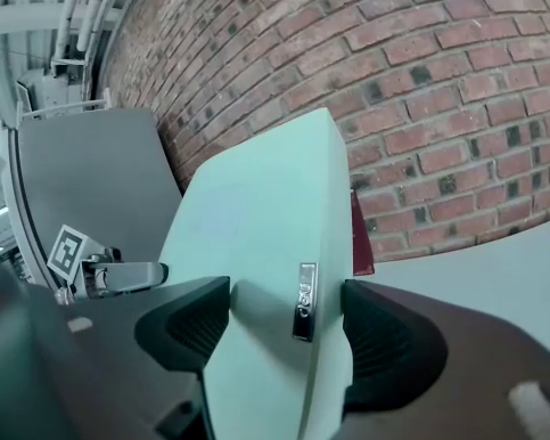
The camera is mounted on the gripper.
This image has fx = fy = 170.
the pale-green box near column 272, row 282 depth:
9.0 centimeters
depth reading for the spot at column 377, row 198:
35.4 centimeters
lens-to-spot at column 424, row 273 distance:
31.2 centimeters
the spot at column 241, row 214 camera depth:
11.4 centimeters
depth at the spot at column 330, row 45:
24.1 centimeters
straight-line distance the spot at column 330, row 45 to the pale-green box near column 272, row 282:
44.2 centimeters
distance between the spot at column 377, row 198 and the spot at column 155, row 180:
69.1 centimeters
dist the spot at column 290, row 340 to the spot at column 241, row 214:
7.8 centimeters
